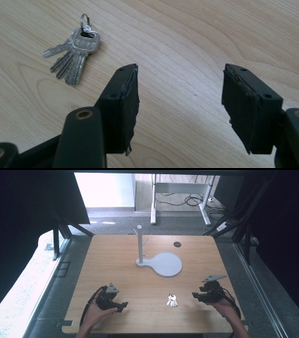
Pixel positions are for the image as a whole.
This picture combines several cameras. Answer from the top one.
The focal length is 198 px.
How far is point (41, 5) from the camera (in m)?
0.208
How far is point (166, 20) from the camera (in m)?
0.195
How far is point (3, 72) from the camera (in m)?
0.186
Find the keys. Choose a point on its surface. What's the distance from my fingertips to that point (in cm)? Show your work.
Where the fingertips would meet: pixel (179, 79), depth ≈ 11.2 cm
Keys: pixel (73, 52), depth ≈ 18.1 cm
Forward = object depth - fingertip depth = 18.1 - 11.2 = 6.9 cm
Right of the fingertips ≈ -9.2 cm
Down from the fingertips ≈ -2.1 cm
Distance = √(forward² + right² + down²) = √(6.9² + (-9.2)² + (-2.1)²) = 11.7 cm
